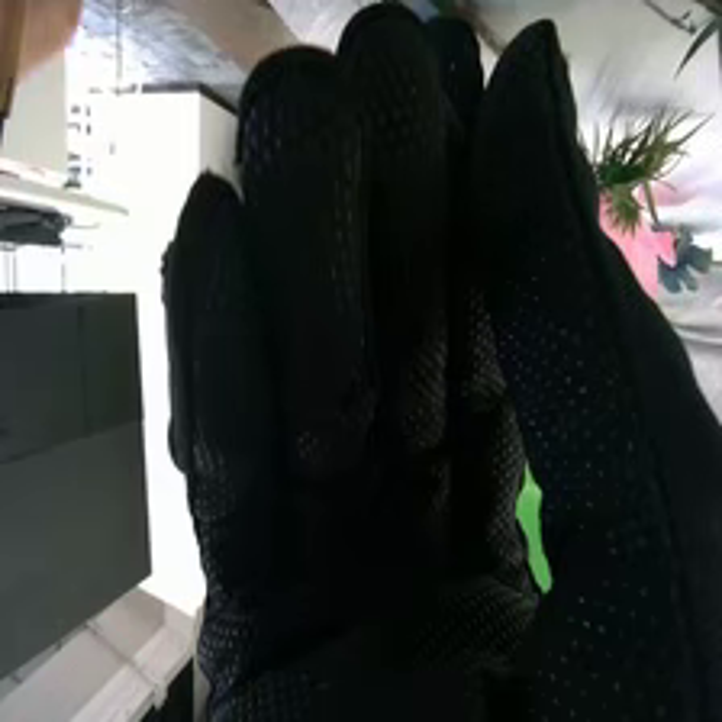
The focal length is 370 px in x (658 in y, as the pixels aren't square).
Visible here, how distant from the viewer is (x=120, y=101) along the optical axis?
8.408ft

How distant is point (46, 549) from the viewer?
62.7 centimetres

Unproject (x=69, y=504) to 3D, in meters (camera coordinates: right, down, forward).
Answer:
(-0.536, 0.149, 0.654)

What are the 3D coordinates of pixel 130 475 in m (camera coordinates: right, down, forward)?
(-0.485, 0.137, 0.750)

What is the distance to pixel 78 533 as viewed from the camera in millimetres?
667

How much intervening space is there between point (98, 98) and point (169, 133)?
0.595m

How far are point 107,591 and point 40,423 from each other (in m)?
0.222

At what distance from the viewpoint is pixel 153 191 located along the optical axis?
2523 millimetres

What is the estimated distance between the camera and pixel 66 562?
0.652m

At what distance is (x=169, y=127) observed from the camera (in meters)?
2.485

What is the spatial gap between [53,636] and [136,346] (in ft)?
1.059

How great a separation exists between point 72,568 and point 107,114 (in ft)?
8.586

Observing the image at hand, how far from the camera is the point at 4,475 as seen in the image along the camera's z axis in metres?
0.581

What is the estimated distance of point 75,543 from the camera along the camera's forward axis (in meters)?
0.664

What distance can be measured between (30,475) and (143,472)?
0.190 m

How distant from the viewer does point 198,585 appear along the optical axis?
102.38 inches

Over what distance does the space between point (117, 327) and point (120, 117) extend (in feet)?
7.889

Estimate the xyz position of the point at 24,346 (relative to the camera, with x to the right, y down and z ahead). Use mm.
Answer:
(-567, -11, 601)
